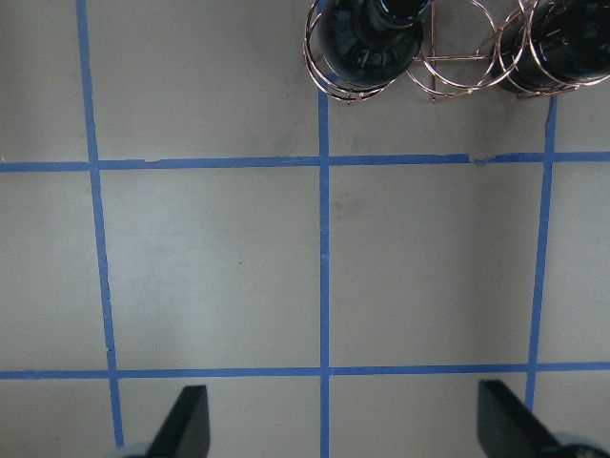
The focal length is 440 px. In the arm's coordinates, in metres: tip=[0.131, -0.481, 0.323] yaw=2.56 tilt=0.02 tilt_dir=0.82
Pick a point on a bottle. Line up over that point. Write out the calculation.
Bottle: pixel (372, 38)
Where the gripper would land: (320, 248)
Offset right in the picture: about 0.029 m
Offset up in the picture: about 0.160 m
Picture right, in the arm's axes = (cos(yaw), sin(yaw)) = (cos(2.56), sin(2.56)) = (-0.836, 0.549)
Picture up, in the arm's axes = (-sin(yaw), cos(yaw)) = (-0.549, -0.836)
Move = offset right * picture right + offset up * picture up = 0.029 * (-0.836, 0.549) + 0.160 * (-0.549, -0.836) = (-0.112, -0.118) m
Target = tip + move = (0.131, -0.481) + (-0.112, -0.118) = (0.019, -0.599) m
Length of the move = sqrt((-0.112)^2 + (-0.118)^2) = 0.163 m
Lined up before the move (within 0.02 m)? 0.163 >= 0.02, so no
